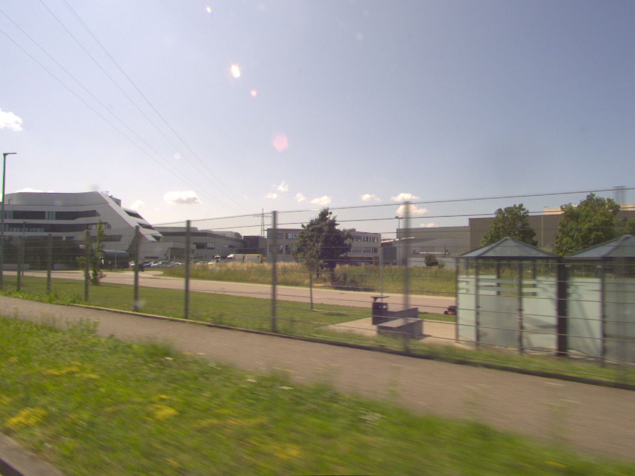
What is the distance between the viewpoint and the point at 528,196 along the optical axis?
4.64 metres

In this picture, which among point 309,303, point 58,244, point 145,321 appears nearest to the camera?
point 145,321

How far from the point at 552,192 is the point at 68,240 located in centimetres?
1257

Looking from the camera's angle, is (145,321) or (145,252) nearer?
(145,321)

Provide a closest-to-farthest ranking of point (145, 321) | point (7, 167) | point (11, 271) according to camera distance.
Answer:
point (145, 321) < point (11, 271) < point (7, 167)

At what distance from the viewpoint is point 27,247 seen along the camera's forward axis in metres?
13.9

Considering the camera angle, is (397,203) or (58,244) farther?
(58,244)

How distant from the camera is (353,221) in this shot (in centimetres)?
609

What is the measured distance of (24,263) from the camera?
46.0 feet

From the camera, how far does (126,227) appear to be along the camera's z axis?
1003 centimetres

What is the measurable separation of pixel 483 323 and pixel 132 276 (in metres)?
8.92

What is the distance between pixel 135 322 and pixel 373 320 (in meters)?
9.13

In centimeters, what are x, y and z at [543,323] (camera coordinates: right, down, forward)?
(558, 202, 933)

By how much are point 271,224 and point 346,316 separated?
944 centimetres

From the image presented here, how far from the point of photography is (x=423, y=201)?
523cm

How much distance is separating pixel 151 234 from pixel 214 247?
2.28 metres

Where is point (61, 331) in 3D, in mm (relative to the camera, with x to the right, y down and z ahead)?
(-4225, 1487, 6626)

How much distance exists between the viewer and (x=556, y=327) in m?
9.42

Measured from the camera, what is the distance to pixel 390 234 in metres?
5.68

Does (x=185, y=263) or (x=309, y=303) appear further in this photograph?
(x=309, y=303)

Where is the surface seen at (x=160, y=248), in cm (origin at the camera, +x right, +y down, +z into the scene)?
(-359, 22, 908)

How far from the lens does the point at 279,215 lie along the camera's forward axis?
7.05 m

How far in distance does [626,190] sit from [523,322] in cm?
597
